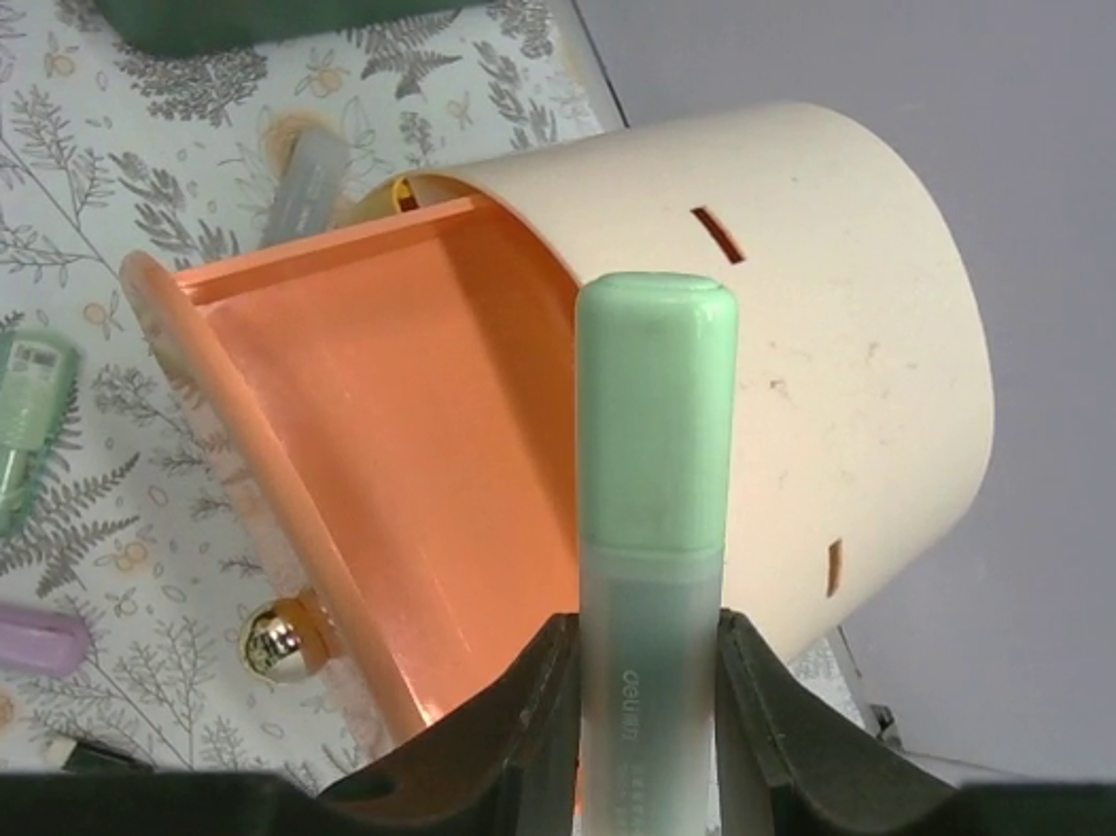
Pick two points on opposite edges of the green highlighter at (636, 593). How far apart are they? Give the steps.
True size ≈ 2.1 cm
Endpoints: (582, 593), (720, 593)
Apparent size = 720 - 582 = 138 px
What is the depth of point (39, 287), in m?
0.35
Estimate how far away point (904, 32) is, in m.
0.38
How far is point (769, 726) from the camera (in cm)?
9.0
